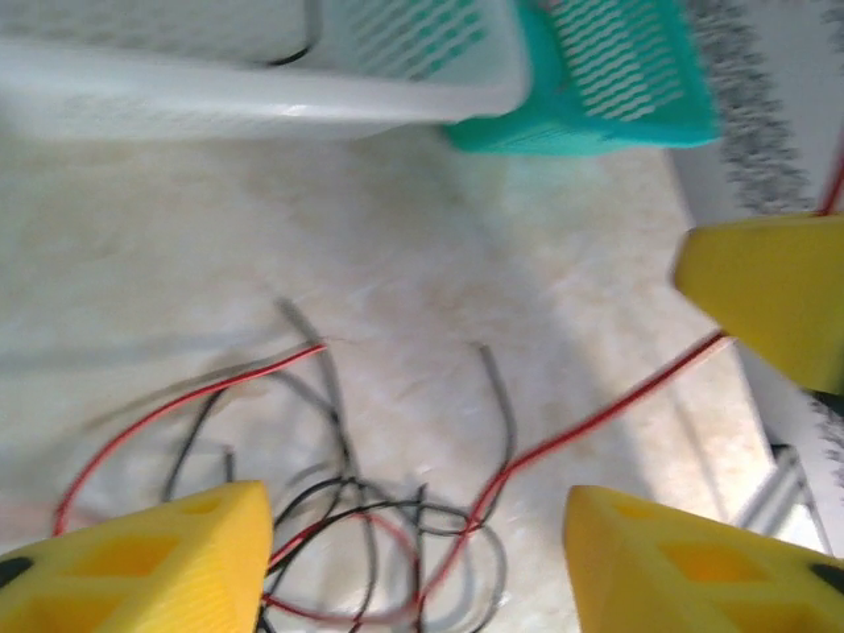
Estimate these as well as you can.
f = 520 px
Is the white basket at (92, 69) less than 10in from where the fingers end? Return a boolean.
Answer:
true
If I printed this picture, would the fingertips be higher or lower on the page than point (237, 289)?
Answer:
lower
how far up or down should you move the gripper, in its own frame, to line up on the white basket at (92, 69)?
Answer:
up: 2.8in
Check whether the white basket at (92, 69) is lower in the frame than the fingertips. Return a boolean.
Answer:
false
